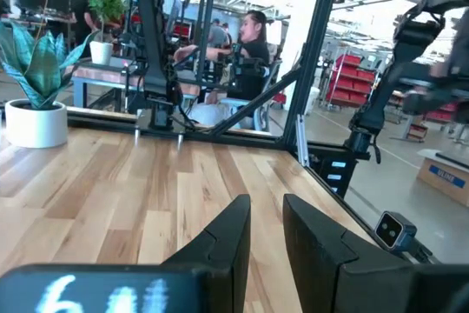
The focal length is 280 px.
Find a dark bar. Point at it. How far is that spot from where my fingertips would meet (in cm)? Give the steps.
Where the fingertips would meet: pixel (270, 208), depth ~ 11.0 cm
Dark bar: pixel (221, 127), depth ~ 76.9 cm
Forward = object depth - fingertip depth = 76.9 - 11.0 = 65.9 cm
Right of the fingertips ~ -7.1 cm
Down from the fingertips ~ -10.5 cm
Total distance = sqrt(forward**2 + right**2 + down**2) = sqrt(65.9**2 + (-7.1)**2 + (-10.5)**2) = 67.1 cm
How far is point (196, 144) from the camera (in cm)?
73.2
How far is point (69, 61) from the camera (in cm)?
52.7
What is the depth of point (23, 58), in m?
0.489
